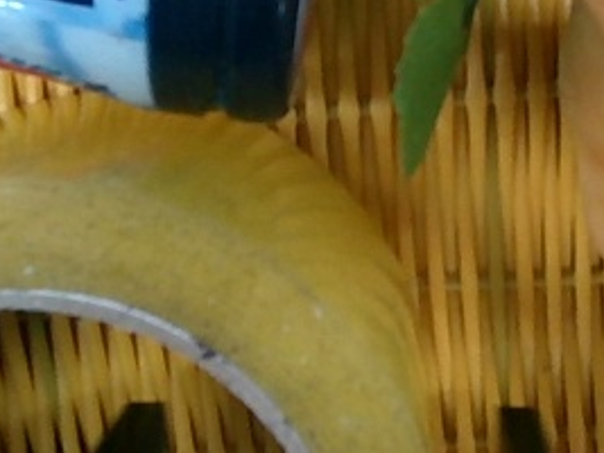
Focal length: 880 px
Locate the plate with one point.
not in the image
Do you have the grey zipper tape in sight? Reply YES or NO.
NO
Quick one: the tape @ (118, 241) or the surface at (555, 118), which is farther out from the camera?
surface at (555, 118)
